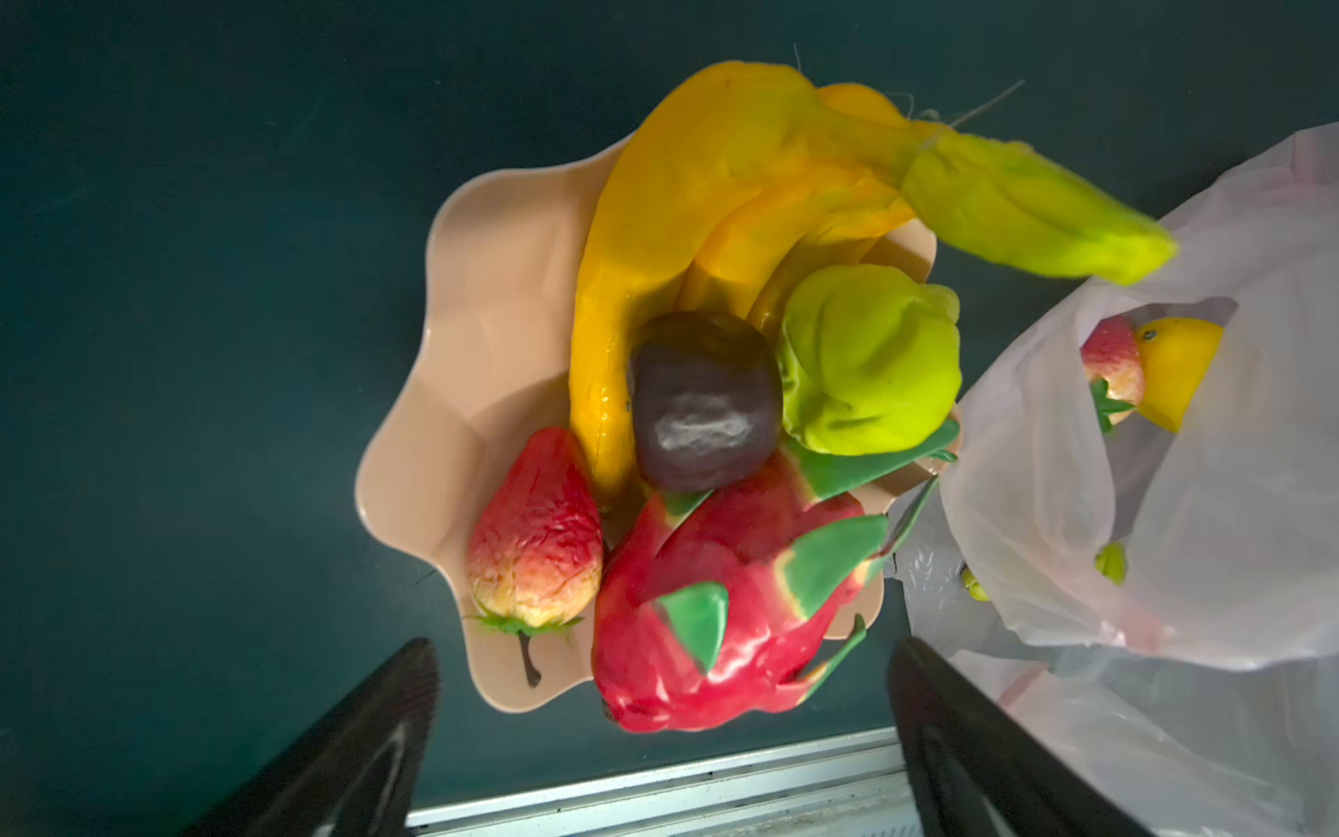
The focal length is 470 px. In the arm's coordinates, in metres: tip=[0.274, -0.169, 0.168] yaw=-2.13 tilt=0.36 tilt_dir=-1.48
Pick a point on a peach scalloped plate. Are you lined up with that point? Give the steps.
Peach scalloped plate: at (492, 325)
Going straight down, the gripper lands at: (591, 474)
Error right in the picture ≈ -0.034 m
Error up in the picture ≈ 0.056 m
Picture right, in the arm's axes = (cos(yaw), sin(yaw)) = (cos(-2.13), sin(-2.13)) = (-0.531, -0.848)
Picture up, in the arm's axes = (-sin(yaw), cos(yaw)) = (0.848, -0.531)
Move = error right × picture right + error up × picture up = -0.034 × (-0.531, -0.848) + 0.056 × (0.848, -0.531) = (0.066, -0.001) m
Target = tip + move = (0.274, -0.169) + (0.066, -0.001) = (0.340, -0.170) m
Length of the move = √(0.066² + (-0.001)²) = 0.066 m
Lined up (within 0.02 m)? 0.066 ≥ 0.02, so no
